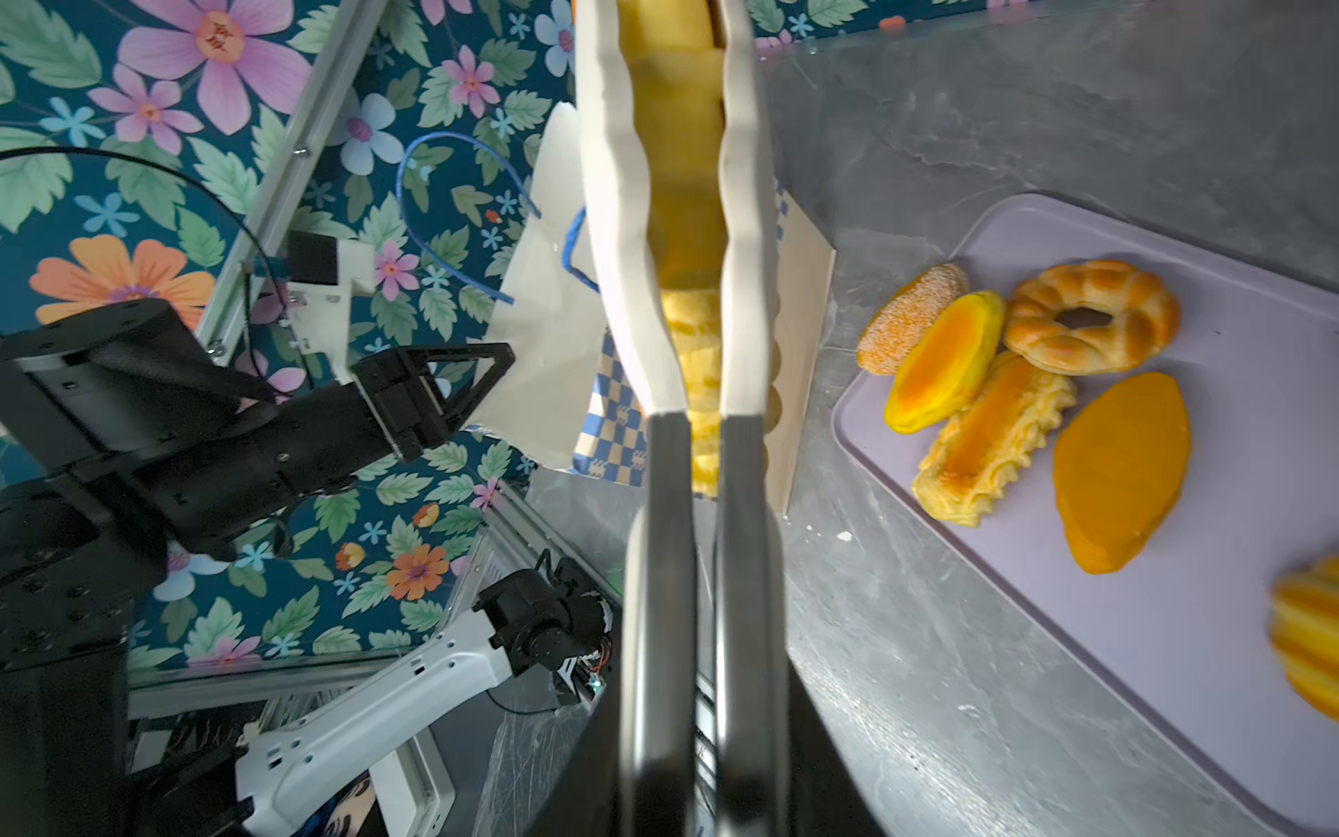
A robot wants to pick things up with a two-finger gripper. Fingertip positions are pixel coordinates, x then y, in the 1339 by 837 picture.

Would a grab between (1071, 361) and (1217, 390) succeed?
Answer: No

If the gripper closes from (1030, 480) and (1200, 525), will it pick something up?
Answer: Yes

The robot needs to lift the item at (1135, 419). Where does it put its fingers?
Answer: [[1041, 459], [1193, 499]]

